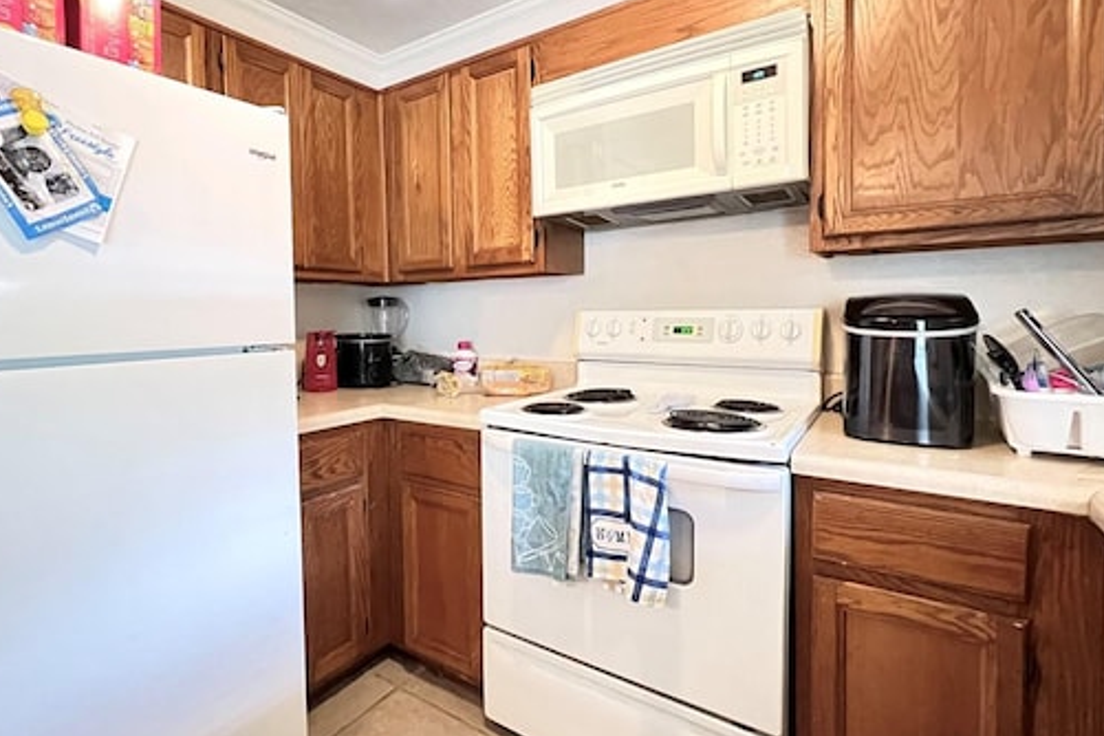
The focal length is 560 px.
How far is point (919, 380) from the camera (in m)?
1.190
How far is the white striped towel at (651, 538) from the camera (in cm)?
124.6
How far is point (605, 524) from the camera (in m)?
1.308
